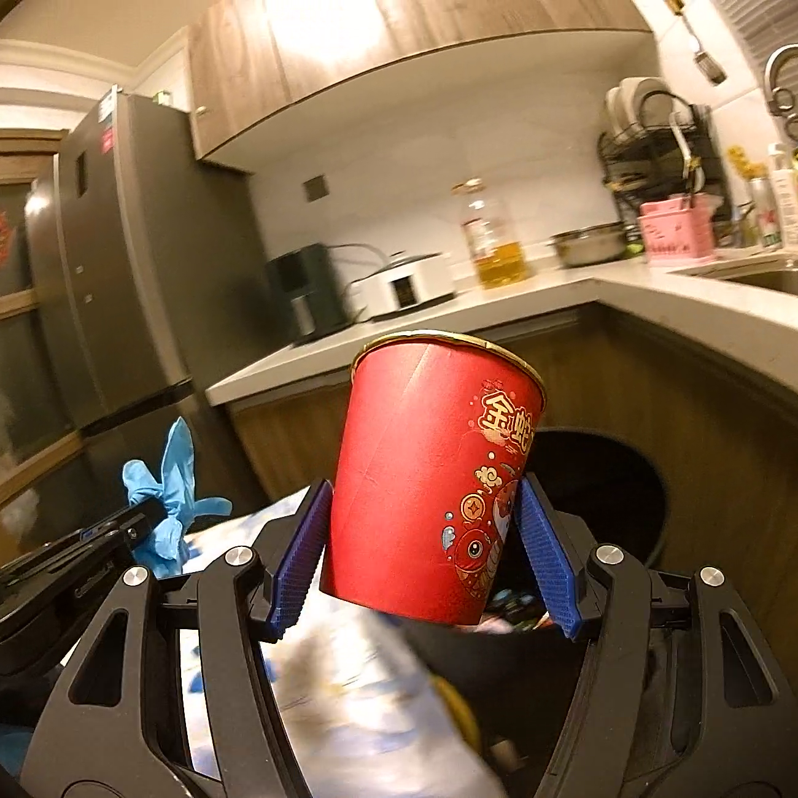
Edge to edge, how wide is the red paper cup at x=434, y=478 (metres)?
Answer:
0.054 metres
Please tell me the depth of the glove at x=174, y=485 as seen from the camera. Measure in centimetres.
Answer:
17.5 centimetres
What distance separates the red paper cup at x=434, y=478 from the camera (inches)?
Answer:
3.8 inches
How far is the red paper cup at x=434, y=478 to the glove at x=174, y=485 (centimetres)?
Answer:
16.9 centimetres
